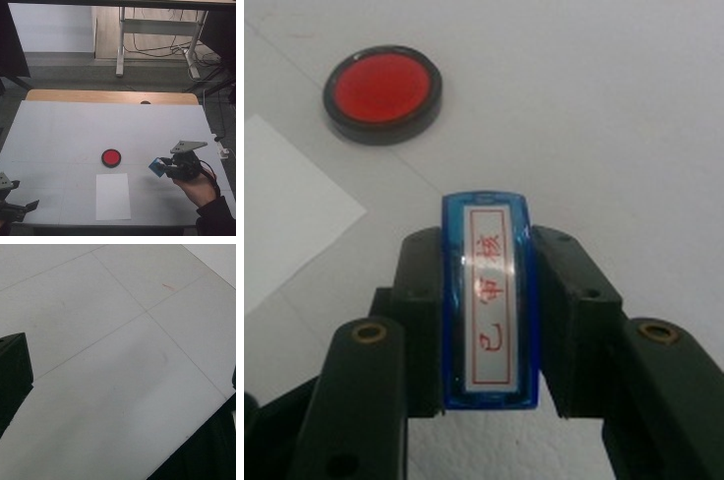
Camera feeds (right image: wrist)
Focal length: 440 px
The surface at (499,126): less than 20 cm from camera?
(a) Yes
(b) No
(b) No
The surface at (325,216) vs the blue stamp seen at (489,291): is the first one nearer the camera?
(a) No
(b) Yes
(a) No
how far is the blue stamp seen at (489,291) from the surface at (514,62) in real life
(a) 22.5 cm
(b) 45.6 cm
(a) 22.5 cm
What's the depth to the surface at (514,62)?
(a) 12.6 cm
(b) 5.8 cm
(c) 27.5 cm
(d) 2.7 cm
(c) 27.5 cm
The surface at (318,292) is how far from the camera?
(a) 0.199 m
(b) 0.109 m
(a) 0.199 m
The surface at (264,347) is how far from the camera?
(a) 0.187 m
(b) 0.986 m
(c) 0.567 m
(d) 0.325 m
(a) 0.187 m
